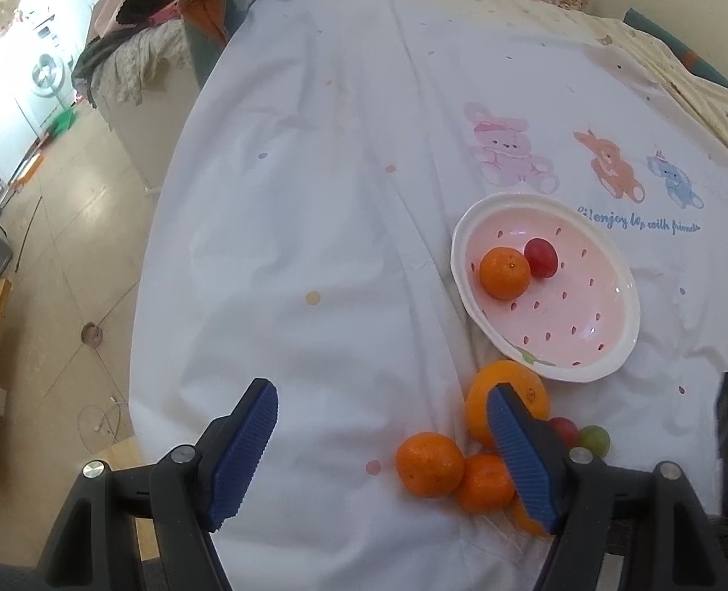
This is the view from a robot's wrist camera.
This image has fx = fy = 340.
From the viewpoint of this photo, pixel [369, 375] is 22.4 centimetres away.
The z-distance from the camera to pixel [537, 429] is 8.1 centimetres.
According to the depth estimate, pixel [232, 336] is 22.8 centimetres from the camera.
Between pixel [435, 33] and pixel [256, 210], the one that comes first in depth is pixel [256, 210].
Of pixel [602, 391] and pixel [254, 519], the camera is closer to pixel [254, 519].
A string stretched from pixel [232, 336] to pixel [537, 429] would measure 20.4 centimetres.
